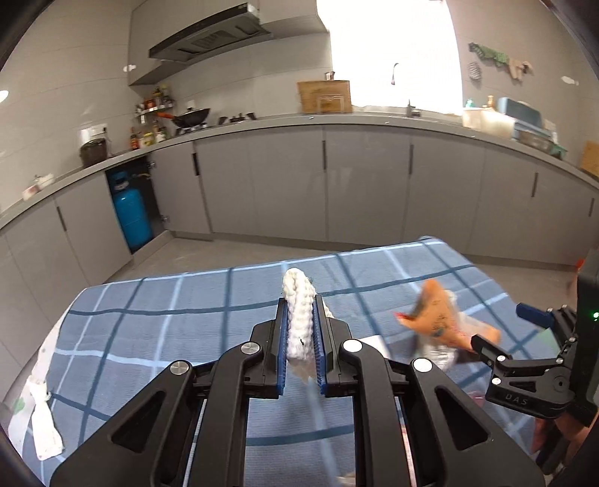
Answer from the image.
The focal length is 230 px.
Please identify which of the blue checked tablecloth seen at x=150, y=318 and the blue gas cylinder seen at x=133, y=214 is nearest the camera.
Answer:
The blue checked tablecloth.
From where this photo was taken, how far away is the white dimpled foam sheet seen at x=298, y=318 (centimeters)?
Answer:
10.8 cm.
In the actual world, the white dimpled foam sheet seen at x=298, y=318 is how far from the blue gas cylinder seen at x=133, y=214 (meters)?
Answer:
1.800 m.
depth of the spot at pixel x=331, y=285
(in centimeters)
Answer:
37.7 cm.
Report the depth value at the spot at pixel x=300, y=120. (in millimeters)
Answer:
1024 mm.
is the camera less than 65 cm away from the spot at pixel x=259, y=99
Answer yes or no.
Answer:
No.
